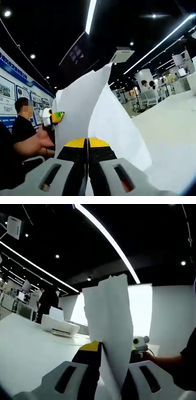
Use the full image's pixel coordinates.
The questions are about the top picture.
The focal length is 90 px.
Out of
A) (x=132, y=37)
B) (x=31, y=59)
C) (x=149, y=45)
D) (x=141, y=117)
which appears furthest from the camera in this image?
(x=149, y=45)

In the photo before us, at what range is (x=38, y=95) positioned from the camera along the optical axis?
2.855m

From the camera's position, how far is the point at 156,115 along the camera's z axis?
0.449 meters

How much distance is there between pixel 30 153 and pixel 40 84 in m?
4.010

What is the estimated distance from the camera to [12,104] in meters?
1.124

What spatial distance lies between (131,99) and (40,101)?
4663 millimetres

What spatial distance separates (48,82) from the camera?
13.154ft

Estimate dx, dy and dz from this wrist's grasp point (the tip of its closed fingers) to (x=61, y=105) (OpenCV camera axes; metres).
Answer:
(-0.103, -0.035, 0.118)

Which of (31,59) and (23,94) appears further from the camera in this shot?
(31,59)

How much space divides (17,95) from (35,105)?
106.0 centimetres

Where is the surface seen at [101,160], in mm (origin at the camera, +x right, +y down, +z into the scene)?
(5, 54, 61)

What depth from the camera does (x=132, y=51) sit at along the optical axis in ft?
9.520

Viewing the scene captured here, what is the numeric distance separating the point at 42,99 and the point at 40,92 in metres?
0.333

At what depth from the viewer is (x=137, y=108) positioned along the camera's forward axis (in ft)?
14.767

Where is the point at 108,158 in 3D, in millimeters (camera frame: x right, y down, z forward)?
(12, 54, 63)

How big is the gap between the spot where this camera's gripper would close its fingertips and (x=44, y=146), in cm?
27.7

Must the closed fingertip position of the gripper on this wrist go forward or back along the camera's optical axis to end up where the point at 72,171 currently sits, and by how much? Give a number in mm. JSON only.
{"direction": "back", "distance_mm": 82}

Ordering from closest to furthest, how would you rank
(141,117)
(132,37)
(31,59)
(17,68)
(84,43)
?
(141,117) < (84,43) < (17,68) < (31,59) < (132,37)

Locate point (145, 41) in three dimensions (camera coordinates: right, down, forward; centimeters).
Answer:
(223.6, -245.9, 279.1)

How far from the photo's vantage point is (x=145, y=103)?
10.167 ft

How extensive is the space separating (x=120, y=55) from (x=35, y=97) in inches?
143.00

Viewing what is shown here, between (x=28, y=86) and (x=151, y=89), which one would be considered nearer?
(x=28, y=86)

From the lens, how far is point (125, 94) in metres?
5.054

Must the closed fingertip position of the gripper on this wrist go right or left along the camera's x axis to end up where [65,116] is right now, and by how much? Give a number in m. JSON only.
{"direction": "left", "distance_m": 0.084}

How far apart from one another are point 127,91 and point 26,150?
5.191m

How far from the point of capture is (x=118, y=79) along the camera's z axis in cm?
539.3
